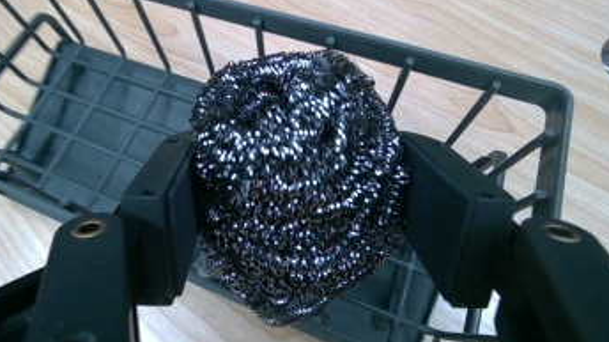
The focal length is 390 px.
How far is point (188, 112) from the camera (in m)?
0.194
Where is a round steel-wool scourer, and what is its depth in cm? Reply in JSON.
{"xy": [301, 172], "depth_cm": 8.3}
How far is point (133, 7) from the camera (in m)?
0.279
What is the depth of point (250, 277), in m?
0.088
